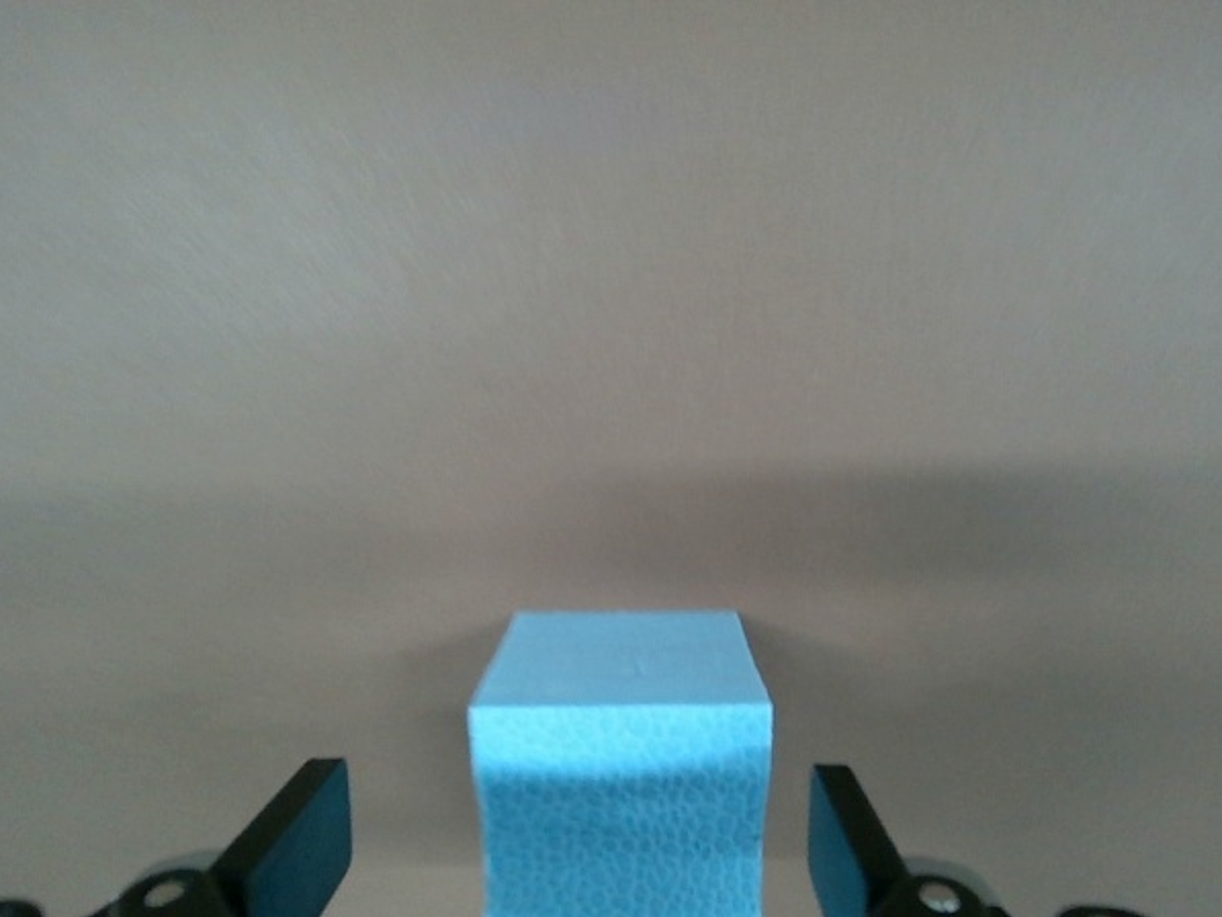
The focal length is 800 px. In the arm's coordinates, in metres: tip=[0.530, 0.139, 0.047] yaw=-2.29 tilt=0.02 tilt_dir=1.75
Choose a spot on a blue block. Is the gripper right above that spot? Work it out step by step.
Blue block: at (619, 725)
Spot straight below the gripper: (587, 782)
Gap right in the picture ≈ 0.008 m
Gap up in the picture ≈ 0.019 m
Picture right, in the arm's axes = (cos(yaw), sin(yaw)) = (cos(-2.29), sin(-2.29)) = (-0.659, -0.752)
Picture up, in the arm's axes = (-sin(yaw), cos(yaw)) = (0.752, -0.659)
Move = gap right × picture right + gap up × picture up = 0.008 × (-0.659, -0.752) + 0.019 × (0.752, -0.659) = (0.009, -0.019) m
Goal = tip + move = (0.530, 0.139) + (0.009, -0.019) = (0.539, 0.120) m
Length of the move = √(0.009² + (-0.019)²) = 0.021 m
Lined up (within 0.02 m)? 0.021 ≥ 0.02, so no
